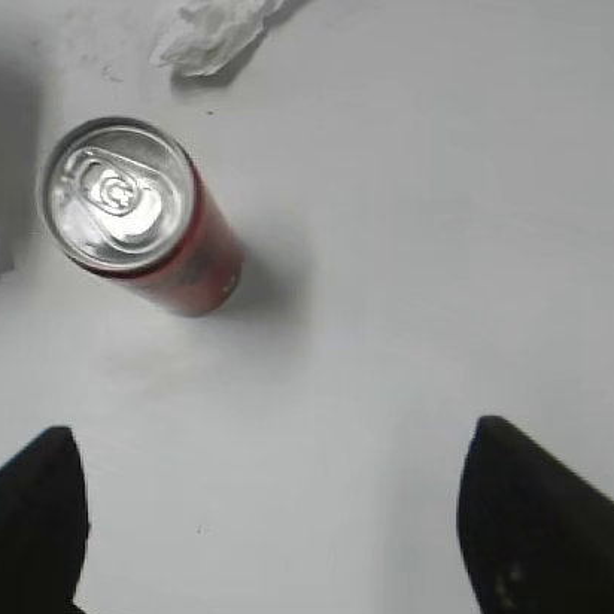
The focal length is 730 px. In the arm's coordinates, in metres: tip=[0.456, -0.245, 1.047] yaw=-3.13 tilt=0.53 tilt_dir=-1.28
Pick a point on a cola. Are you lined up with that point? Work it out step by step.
Cola: pixel (142, 216)
Where the gripper would land: (344, 418)
Error right in the image ≈ -0.059 m
Error up in the image ≈ 0.073 m
Image right, in the arm's axes = (cos(yaw), sin(yaw)) = (cos(-3.13), sin(-3.13)) = (-1.000, -0.012)
Image up, in the arm's axes = (-sin(yaw), cos(yaw)) = (0.012, -1.000)
Move = error right × image right + error up × image up = -0.059 × (-1.000, -0.012) + 0.073 × (0.012, -1.000) = (0.060, -0.072) m
Goal = tip + move = (0.456, -0.245) + (0.060, -0.072) = (0.516, -0.317) m
Length of the move = √(0.060² + (-0.072)²) = 0.094 m
Lined up (within 0.02 m)? 0.094 ≥ 0.02, so no
